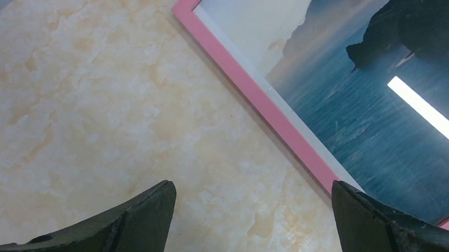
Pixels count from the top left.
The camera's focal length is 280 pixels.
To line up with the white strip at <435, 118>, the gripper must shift right.
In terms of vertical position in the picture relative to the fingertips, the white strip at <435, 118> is further up.
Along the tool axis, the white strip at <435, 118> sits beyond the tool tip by 167 mm.
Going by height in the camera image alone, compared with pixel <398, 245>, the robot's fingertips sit higher.
